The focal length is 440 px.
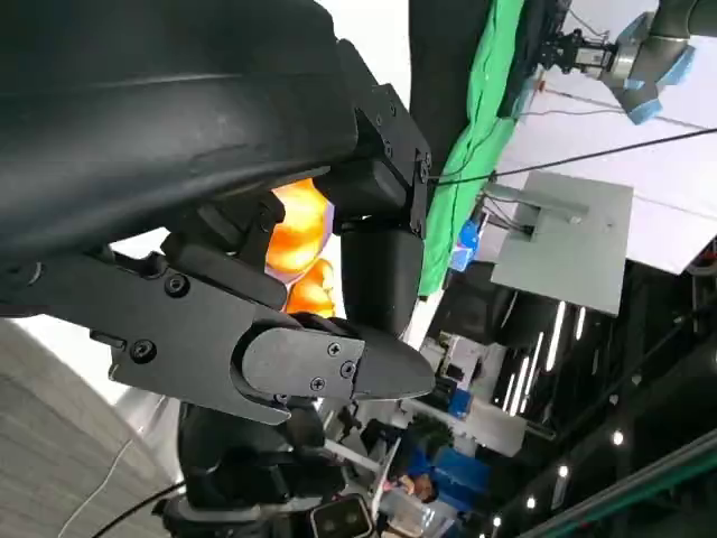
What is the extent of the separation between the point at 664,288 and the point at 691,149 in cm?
269.6

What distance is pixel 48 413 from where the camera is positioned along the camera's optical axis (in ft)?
3.647

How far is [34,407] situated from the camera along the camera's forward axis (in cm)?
106.4

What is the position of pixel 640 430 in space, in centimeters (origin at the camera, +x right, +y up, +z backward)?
(209.9, -122.4, -332.0)

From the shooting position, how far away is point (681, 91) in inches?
60.77

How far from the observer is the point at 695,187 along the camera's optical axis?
5.705 feet

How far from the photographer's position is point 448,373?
542.5cm

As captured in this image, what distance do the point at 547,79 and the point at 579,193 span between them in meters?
0.593

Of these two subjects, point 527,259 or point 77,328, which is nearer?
point 77,328

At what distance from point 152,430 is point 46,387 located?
39.67 inches

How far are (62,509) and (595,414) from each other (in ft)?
13.707

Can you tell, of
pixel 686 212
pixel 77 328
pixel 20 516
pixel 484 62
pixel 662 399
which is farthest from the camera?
pixel 662 399

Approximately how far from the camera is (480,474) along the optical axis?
16.919 feet

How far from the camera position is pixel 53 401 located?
3.652ft

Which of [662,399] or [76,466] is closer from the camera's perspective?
[76,466]

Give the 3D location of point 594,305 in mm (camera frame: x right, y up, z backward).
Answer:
(606, -92, -1157)

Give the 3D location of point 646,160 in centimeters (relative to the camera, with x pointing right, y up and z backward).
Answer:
(113.7, 44.4, -175.7)

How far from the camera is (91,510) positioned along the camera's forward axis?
1.366m

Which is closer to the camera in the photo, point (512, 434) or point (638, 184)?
point (638, 184)

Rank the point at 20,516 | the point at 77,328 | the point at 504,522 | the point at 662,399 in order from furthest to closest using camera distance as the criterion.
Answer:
the point at 504,522 > the point at 662,399 > the point at 20,516 > the point at 77,328

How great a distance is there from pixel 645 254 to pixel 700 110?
67.3cm

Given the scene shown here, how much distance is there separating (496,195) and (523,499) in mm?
4380

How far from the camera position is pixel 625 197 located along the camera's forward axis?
1.391 metres
